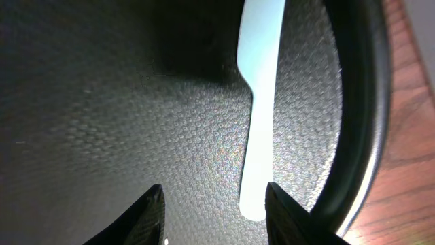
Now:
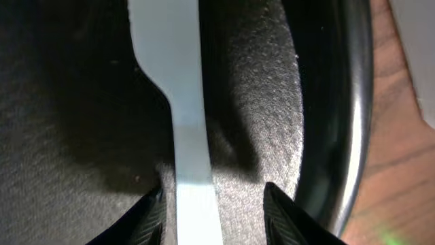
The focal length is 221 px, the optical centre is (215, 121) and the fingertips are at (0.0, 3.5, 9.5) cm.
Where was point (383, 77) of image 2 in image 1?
[407, 90]
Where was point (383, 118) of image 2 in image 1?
[407, 121]
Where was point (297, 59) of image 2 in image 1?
[341, 71]
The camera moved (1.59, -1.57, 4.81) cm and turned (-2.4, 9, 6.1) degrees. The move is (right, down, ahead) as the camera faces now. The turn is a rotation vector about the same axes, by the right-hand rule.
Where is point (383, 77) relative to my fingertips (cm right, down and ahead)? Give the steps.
Match in image 1: (407, 90)
Lens distortion: small
With the camera's turn undone = (407, 90) rotated by (2.4, -9, -6.1) degrees = (350, 68)
Parallax in x = 350 - 383 = -33 px
Pixels from centre = 350 - 215 = 135 px
Depth = (focal length × move right - pixels from centre × move ahead) / parallax = (221 × 1.59 - 135 × 4.81) / (-33) = (351.39 - 649.35) / (-33) = -297.96 / (-33) = 9.0 cm
Right of the camera = (x - centre x) × depth / focal length = (383 - 215) × 9.0 / 221 = 6.8 cm
Down from the camera = (y - centre y) × depth / focal length = (77 - 121) × 9.0 / 221 = -1.8 cm
From the fingertips = (right, down, depth) - fingertips = (6.8, -1.8, 9.0) - (0.0, 3.5, 9.5) = (6.8, -5.3, -0.5) cm
Between the fingers? no
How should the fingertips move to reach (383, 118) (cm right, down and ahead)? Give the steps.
Match in image 1: (407, 121)
Lens distortion: small
With the camera's turn undone = (407, 121) rotated by (2.4, -9, -6.1) degrees = (352, 96)
Parallax in x = 352 - 383 = -31 px
Pixels from centre = 352 - 215 = 137 px
Depth = (focal length × move right - pixels from centre × move ahead) / parallax = (221 × 1.59 - 137 × 4.81) / (-31) = (351.39 - 658.97) / (-31) = -307.58 / (-31) = 9.9 cm
Right of the camera = (x - centre x) × depth / focal length = (383 - 215) × 9.9 / 221 = 7.5 cm
Down from the camera = (y - centre y) × depth / focal length = (118 - 121) × 9.9 / 221 = -0.1 cm
From the fingertips = (right, down, depth) - fingertips = (7.5, -0.1, 9.9) - (0.0, 3.5, 9.5) = (7.5, -3.6, 0.4) cm
Between the fingers? no
